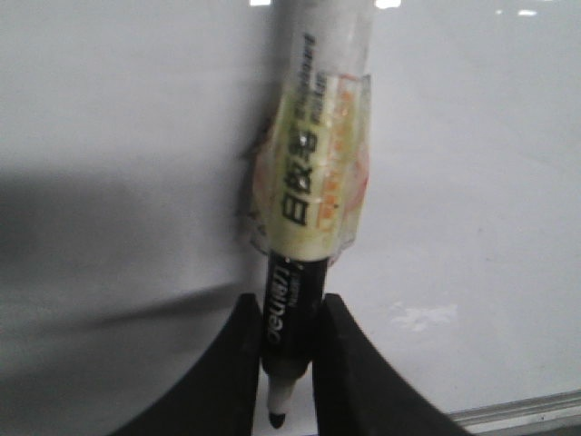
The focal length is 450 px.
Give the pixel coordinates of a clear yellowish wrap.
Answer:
[313, 173]

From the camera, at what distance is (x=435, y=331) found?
160 mm

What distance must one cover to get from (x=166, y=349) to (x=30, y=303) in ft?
0.14

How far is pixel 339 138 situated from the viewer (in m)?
0.09

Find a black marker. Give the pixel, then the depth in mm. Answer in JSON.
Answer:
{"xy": [295, 301], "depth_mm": 101}

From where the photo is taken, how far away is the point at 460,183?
0.13 meters

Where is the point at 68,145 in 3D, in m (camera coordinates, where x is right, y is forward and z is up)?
(-0.052, 0.106, 0.013)

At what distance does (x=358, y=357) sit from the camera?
3.29 inches

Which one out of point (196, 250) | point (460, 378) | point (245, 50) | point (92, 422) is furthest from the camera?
point (460, 378)

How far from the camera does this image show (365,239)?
0.440ft

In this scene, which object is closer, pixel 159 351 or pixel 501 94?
pixel 501 94

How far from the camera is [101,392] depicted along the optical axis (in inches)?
5.73

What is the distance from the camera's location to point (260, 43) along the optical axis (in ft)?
0.34

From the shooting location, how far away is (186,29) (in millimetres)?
98

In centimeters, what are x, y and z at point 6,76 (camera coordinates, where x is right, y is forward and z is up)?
(-6.1, 9.7, 2.6)

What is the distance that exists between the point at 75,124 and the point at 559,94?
12.4 centimetres

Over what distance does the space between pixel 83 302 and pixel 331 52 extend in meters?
0.10

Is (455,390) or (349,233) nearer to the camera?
(349,233)

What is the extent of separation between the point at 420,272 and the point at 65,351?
111mm
